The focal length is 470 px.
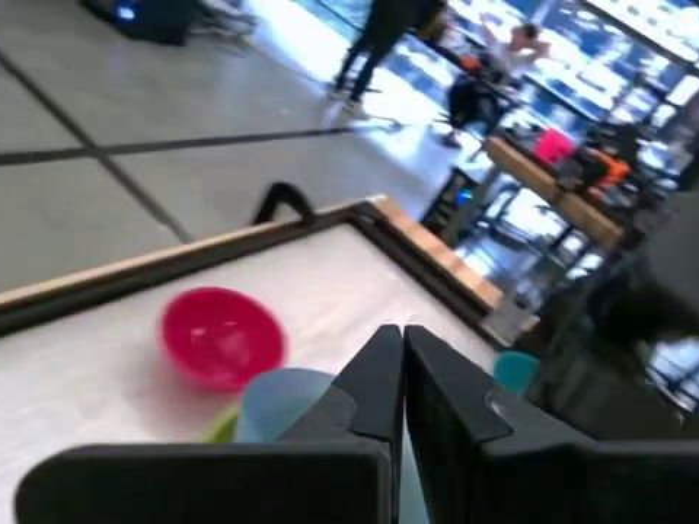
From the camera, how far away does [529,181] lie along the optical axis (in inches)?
80.24

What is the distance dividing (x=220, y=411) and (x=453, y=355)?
0.39m

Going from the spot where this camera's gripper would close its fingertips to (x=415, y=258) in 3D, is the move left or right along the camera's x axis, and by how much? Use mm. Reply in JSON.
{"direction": "right", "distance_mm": 102}

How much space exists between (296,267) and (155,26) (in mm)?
3122

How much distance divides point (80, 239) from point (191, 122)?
1.21 meters

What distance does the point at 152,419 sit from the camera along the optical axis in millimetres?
391

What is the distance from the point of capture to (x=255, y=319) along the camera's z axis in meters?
0.47

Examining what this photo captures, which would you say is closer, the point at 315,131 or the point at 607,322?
the point at 607,322

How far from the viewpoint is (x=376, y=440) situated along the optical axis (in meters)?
0.06

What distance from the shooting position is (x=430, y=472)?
0.265 feet

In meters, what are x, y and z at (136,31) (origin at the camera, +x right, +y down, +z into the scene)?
(-1.361, -1.474, 3.027)

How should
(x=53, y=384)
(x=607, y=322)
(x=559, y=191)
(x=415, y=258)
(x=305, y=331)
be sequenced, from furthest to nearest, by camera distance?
1. (x=559, y=191)
2. (x=415, y=258)
3. (x=305, y=331)
4. (x=53, y=384)
5. (x=607, y=322)

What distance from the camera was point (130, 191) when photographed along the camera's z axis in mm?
1873

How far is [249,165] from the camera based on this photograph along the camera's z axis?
251.0 centimetres

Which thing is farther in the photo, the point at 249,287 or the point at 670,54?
the point at 670,54

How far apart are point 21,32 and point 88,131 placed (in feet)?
3.00

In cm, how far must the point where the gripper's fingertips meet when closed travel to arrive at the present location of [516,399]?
4.2

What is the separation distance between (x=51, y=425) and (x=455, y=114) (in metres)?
4.29

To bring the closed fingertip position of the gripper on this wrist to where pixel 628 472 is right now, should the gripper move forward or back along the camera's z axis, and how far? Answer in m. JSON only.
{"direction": "back", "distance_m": 0.075}

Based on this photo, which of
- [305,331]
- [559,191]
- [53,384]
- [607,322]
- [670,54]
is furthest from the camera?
[670,54]

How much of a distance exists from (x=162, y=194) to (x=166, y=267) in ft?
5.08

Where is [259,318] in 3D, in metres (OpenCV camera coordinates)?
(-0.089, 0.056, 0.474)

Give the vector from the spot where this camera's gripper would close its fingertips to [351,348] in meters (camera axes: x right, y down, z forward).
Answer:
(-0.009, 0.085, 0.466)

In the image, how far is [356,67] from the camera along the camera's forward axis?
13.341ft

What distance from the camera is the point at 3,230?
143.0 centimetres

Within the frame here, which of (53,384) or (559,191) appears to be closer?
(53,384)

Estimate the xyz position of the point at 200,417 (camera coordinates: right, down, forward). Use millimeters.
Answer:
(-131, 137, 415)
